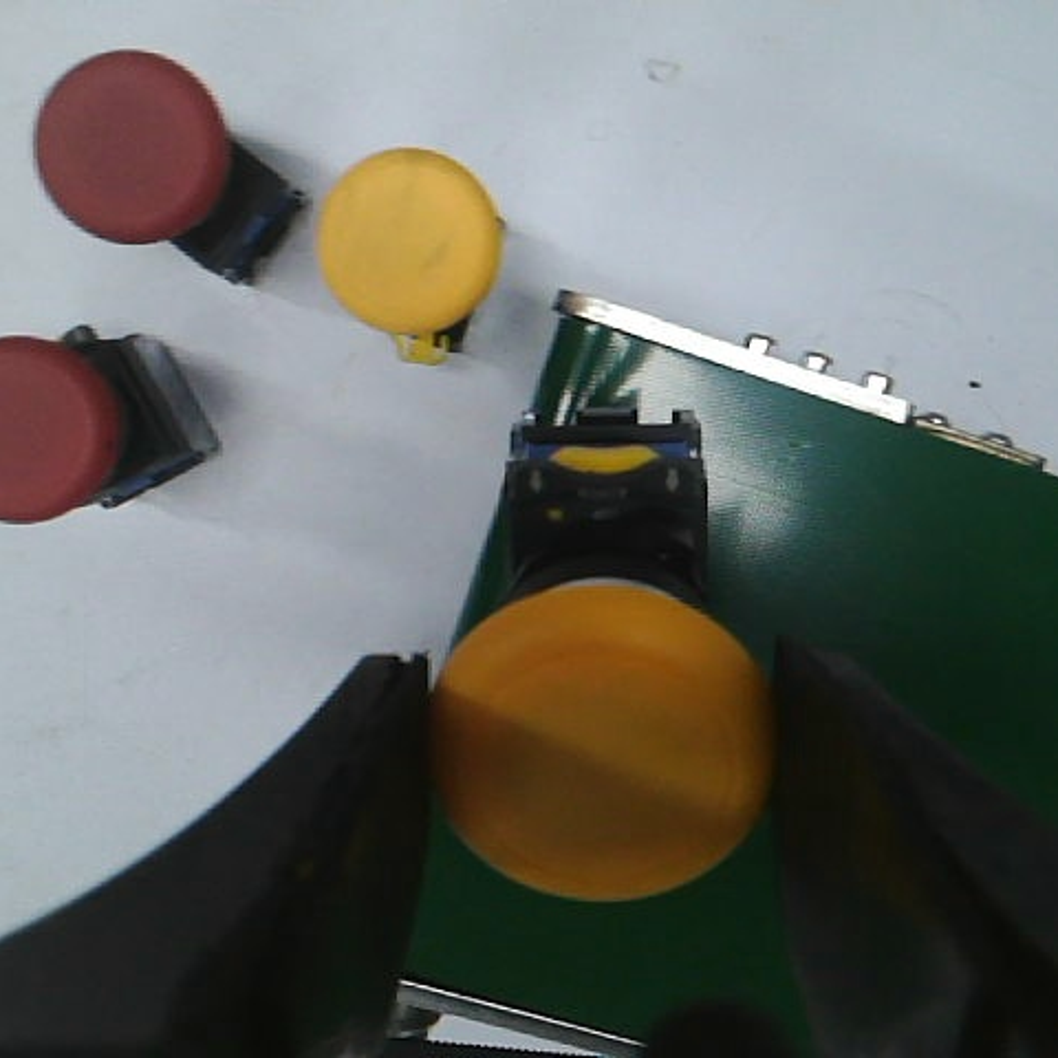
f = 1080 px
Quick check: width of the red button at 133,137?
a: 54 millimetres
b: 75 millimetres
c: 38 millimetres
c: 38 millimetres
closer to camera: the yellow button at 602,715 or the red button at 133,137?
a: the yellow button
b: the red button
a: the yellow button
